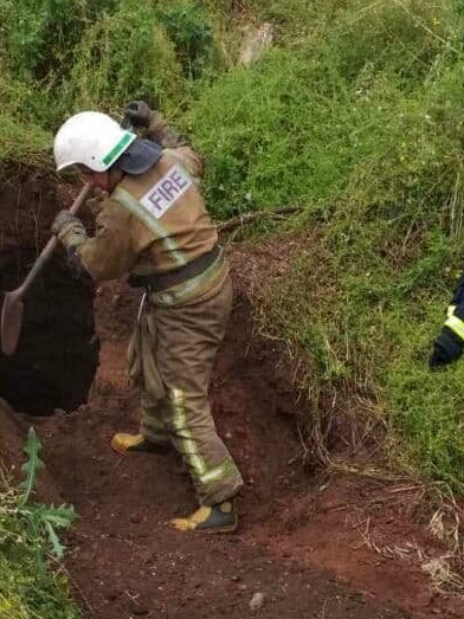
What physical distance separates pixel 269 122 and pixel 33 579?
378cm

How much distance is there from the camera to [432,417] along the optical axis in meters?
5.46

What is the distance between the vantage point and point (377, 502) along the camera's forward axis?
536cm

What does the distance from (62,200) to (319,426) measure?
2.02 meters

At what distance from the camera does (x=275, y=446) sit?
602 centimetres

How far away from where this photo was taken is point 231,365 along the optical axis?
6279 mm

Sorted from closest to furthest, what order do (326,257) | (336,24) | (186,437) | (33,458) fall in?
1. (33,458)
2. (186,437)
3. (326,257)
4. (336,24)

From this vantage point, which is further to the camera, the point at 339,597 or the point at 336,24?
the point at 336,24

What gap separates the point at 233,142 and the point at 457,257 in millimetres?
1595

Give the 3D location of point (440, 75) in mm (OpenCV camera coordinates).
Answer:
(1174, -1315, 6962)

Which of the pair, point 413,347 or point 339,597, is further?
point 413,347

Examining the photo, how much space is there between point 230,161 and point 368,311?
1.40 meters

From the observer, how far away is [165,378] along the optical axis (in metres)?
5.50

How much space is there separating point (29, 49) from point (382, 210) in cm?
248

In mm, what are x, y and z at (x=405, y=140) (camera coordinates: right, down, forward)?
(924, -901, 6607)

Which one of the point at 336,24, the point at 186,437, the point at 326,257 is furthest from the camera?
the point at 336,24

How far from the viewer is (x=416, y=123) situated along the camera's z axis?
22.0 ft

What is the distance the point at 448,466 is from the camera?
5.34 metres

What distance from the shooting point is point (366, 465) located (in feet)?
18.3

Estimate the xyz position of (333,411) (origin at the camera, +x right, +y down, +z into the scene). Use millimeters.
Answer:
(482, 484, 5888)

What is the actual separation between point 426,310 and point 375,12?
2.33 meters

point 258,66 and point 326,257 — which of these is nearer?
point 326,257

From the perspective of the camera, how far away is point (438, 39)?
23.6 ft
